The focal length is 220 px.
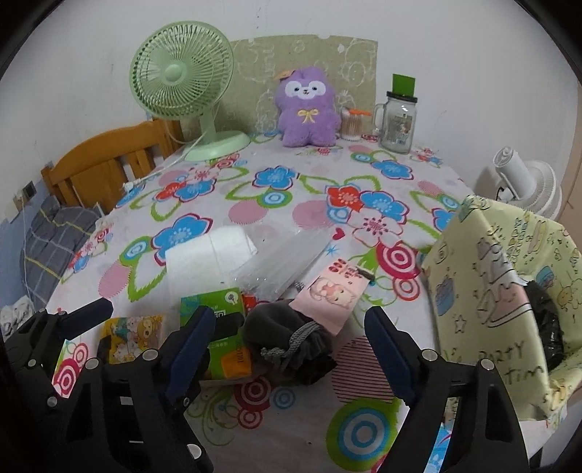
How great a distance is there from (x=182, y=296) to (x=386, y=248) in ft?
0.700

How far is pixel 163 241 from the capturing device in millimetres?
260

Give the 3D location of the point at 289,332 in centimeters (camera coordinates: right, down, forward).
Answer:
(0.0, 5.2, 13.4)

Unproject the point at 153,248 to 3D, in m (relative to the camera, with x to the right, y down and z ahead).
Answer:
(-0.175, -0.002, 0.252)

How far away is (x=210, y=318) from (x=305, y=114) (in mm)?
457

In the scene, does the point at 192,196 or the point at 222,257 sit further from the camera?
the point at 192,196

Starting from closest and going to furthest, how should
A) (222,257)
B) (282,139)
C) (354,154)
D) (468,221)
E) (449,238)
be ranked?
(468,221) → (449,238) → (222,257) → (354,154) → (282,139)

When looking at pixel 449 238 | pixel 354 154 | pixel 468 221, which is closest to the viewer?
pixel 468 221

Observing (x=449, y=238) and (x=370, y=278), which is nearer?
(x=449, y=238)

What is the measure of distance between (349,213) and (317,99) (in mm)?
312

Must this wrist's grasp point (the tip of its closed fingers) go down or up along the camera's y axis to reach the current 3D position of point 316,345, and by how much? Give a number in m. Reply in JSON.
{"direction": "down", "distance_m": 0.023}

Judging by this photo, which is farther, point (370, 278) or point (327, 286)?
point (370, 278)

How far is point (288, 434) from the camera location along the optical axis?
0.114 m

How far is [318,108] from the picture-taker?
1.357 feet

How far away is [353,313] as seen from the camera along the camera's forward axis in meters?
0.180

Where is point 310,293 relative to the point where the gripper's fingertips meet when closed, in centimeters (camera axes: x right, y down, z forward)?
(1.5, -0.4, 3.5)

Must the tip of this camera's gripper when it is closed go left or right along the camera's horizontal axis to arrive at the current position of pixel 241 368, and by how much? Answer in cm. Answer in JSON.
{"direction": "left", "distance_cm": 3.2}

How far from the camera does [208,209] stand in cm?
30.4

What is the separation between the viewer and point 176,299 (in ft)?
0.586

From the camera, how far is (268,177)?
36.0cm

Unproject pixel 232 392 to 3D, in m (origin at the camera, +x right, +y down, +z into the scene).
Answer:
(-0.042, 0.105, 0.138)

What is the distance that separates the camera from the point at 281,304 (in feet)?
0.497

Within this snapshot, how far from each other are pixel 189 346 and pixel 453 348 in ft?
0.556

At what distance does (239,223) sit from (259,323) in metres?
0.162

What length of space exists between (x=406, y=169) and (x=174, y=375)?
1.520 ft

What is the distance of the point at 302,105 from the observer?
412 millimetres

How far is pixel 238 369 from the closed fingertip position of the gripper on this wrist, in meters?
0.054
